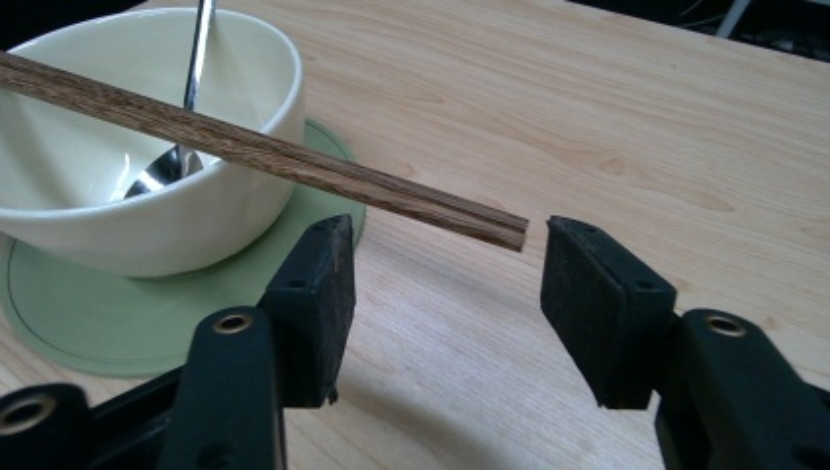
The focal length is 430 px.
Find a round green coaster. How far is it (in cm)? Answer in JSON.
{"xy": [108, 322], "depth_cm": 16.2}
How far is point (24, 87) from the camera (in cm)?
13.3
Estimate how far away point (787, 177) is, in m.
0.215
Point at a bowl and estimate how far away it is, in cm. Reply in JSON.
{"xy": [73, 159], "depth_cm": 17.9}
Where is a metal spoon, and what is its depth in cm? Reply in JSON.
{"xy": [177, 163], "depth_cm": 17.6}
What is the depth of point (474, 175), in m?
0.216
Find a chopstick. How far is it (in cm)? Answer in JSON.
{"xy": [249, 149], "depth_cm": 12.2}
